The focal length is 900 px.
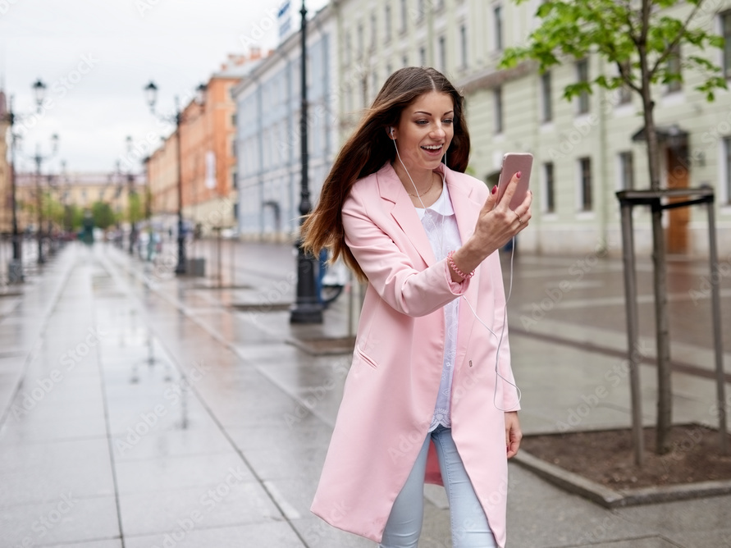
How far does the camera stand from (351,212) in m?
2.67

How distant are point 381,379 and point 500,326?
399mm

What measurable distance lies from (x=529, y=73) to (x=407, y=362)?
3215cm

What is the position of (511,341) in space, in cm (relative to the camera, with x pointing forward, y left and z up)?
(1119, -183, -85)

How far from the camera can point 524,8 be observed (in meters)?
32.1

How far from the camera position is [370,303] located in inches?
105

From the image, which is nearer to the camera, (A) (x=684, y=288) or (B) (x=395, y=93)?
(B) (x=395, y=93)

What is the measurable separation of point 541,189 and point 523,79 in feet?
14.0

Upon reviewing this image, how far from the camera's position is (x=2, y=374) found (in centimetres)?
897

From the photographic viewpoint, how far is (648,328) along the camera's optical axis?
38.6ft

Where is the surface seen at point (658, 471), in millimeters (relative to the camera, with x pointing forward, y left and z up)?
(5084, -1665, -1122)

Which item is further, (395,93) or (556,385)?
(556,385)

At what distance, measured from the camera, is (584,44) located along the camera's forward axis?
603cm

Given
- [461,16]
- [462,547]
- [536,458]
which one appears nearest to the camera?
[462,547]

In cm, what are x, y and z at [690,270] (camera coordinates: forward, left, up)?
(2085, -758, 9)

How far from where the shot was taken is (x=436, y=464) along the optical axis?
2.74m

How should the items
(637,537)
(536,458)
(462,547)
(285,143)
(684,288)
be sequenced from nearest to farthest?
(462,547) < (637,537) < (536,458) < (684,288) < (285,143)

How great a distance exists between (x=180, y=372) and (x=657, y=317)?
205 inches

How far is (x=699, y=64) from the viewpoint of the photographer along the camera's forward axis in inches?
246

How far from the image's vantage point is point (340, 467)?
2600 millimetres

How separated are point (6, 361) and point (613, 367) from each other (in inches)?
255

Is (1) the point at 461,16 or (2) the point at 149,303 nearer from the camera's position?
(2) the point at 149,303

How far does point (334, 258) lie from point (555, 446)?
3.36 meters
